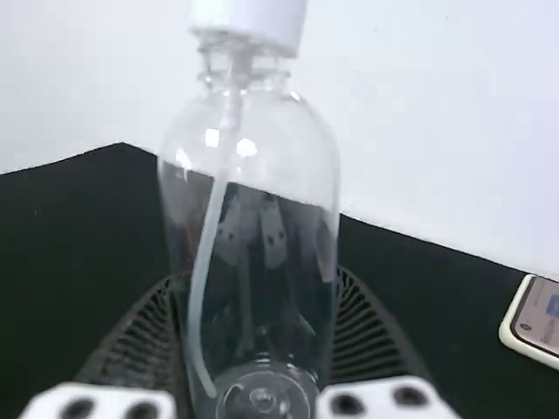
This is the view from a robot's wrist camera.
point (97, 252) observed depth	28.3 cm
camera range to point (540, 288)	26.0 cm
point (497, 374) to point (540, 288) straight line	8.7 cm
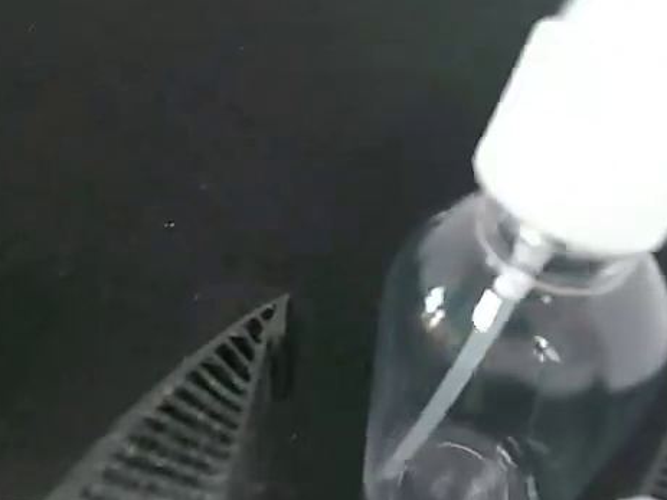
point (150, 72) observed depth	24.8 cm
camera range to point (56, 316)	19.7 cm
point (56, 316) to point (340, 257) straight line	8.6 cm
